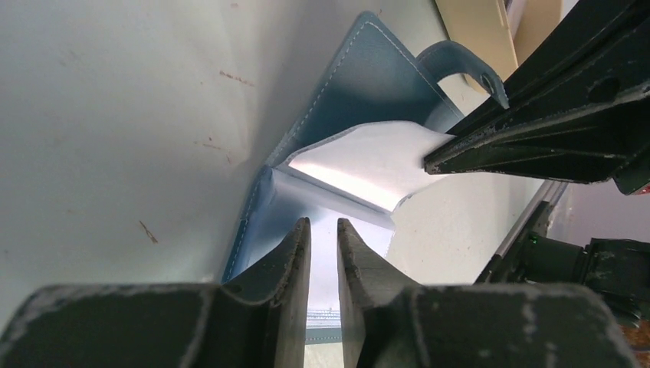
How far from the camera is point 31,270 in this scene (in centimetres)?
9.7

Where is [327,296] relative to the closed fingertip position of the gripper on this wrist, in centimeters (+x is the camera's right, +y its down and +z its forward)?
(0.2, 4.1, 2.4)

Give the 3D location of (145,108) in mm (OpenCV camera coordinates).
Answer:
(-61, -26, 110)

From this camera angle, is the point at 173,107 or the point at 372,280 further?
the point at 173,107

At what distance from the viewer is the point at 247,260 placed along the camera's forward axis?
14.0 cm

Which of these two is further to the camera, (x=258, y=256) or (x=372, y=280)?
(x=258, y=256)

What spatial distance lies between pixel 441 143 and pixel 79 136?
143mm

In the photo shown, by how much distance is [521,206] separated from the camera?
43.4 centimetres

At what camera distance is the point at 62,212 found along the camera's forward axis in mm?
100

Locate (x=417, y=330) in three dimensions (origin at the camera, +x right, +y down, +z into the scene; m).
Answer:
(0.009, 0.014, 0.032)

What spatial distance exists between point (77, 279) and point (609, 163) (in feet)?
0.695

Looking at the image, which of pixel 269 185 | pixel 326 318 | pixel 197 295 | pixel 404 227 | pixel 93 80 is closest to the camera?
pixel 197 295

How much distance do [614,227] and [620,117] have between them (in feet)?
2.261

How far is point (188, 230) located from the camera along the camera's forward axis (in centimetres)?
12.8

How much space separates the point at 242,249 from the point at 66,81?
0.083m

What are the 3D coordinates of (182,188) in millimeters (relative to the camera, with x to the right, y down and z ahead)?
(-54, 1, 123)

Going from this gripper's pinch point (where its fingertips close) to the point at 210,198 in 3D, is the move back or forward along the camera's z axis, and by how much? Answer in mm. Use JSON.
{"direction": "back", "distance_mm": 18}

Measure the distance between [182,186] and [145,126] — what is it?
25 mm

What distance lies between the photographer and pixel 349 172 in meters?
0.164

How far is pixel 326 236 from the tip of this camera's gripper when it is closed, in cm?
1.7

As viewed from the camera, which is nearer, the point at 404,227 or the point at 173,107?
the point at 173,107

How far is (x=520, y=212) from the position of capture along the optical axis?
0.435 m

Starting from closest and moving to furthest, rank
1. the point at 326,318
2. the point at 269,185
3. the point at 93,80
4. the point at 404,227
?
1. the point at 93,80
2. the point at 269,185
3. the point at 326,318
4. the point at 404,227

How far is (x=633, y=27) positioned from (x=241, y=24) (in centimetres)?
13.2

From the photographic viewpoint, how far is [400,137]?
0.153 m

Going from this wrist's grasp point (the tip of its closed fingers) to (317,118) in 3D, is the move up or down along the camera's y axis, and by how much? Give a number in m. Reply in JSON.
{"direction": "up", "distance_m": 0.047}

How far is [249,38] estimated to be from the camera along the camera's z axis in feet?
0.429
